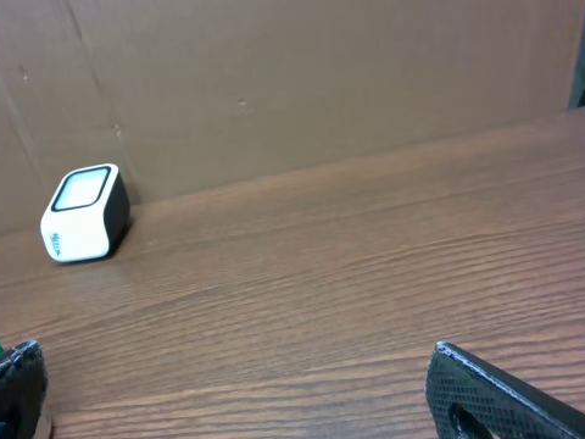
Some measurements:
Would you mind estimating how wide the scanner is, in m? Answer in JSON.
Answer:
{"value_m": 0.119}
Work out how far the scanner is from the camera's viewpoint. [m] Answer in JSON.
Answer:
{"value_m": 0.489}
